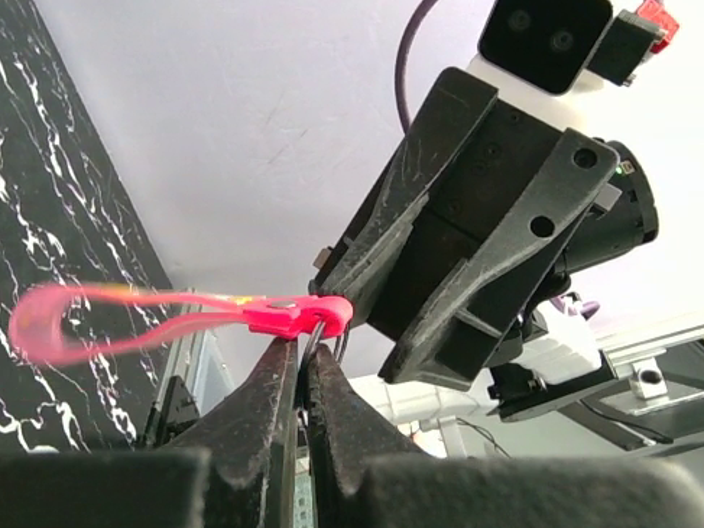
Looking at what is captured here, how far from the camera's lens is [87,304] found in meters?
0.49

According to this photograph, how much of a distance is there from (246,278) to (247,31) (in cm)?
33.1

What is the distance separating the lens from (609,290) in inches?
34.23

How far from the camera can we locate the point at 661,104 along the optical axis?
741mm

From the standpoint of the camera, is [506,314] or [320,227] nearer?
[506,314]

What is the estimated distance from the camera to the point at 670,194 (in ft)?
2.64

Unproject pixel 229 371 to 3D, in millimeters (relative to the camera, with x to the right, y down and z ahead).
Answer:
(-195, 170, 885)

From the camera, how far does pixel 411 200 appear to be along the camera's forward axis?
7.49 inches

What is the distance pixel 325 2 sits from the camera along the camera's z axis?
66.1 cm

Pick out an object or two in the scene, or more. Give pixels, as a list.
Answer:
- thin metal keyring (315, 342)

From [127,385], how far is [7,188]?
0.21 metres

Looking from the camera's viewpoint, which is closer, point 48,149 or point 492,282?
point 492,282

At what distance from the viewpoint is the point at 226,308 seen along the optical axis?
14.5cm

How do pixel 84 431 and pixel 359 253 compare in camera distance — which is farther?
pixel 84 431

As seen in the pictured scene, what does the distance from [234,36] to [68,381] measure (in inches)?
17.14

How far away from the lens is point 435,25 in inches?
26.76

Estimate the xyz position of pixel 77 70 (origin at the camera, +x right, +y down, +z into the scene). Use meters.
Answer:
(-0.314, -0.222, 0.626)

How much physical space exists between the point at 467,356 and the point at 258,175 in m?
0.57
